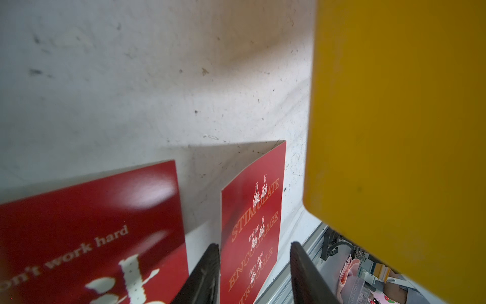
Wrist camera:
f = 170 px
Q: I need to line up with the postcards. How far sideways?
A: 0.1 cm right
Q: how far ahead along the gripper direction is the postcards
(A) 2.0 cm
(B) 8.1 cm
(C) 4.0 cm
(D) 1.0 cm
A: C
